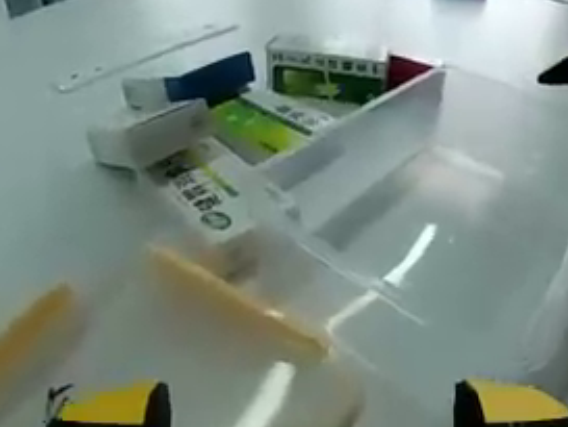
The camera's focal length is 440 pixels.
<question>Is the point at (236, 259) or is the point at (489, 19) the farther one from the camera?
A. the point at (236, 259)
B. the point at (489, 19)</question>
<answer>B.</answer>
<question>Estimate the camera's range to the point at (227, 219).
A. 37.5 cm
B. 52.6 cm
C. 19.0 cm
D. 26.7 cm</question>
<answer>D.</answer>
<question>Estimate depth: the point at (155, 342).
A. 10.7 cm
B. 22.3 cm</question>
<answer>B.</answer>
